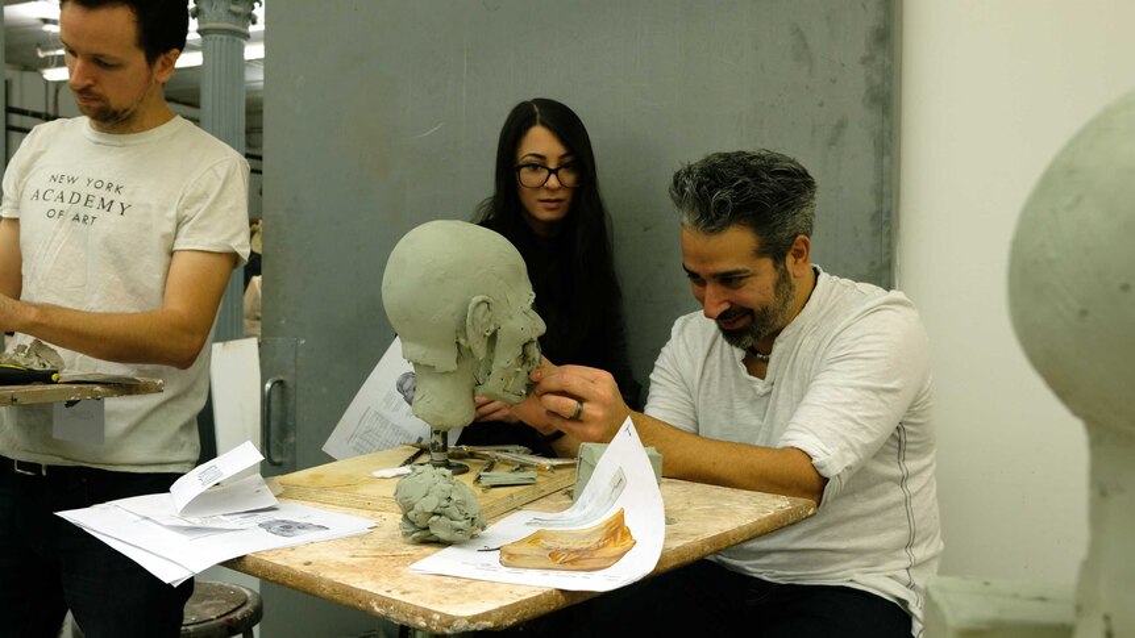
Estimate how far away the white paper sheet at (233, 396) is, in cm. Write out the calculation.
Edge pixels: (232, 340), (239, 444)
Real size ≈ 32.5 cm
Size in the image = √((239 − 232)² + (444 − 340)²) = 104 px
Focal length ≈ 980 px
Distance = focal length × real size ÷ size in the image = 980 × 32.5 ÷ 104 = 306.2 cm
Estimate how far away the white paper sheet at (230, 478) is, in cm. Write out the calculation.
Edge pixels: (170, 488), (263, 460)
Real size ≈ 16.4 cm
Size in the image = √((263 − 170)² + (488 − 460)²) = 97 px
Distance = focal length × real size ÷ size in the image = 980 × 16.4 ÷ 97 = 165.7 cm
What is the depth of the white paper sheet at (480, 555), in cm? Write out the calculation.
Edge pixels: (410, 570), (632, 419)
Real size ≈ 39.7 cm
Size in the image = √((632 − 410)² + (570 − 419)²) = 268 px
Distance = focal length × real size ÷ size in the image = 980 × 39.7 ÷ 268 = 145.2 cm
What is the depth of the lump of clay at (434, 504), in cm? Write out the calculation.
Edge pixels: (395, 503), (480, 503)
Real size ≈ 12.9 cm
Size in the image = 480 − 395 = 85 px
Distance = focal length × real size ÷ size in the image = 980 × 12.9 ÷ 85 = 148.7 cm
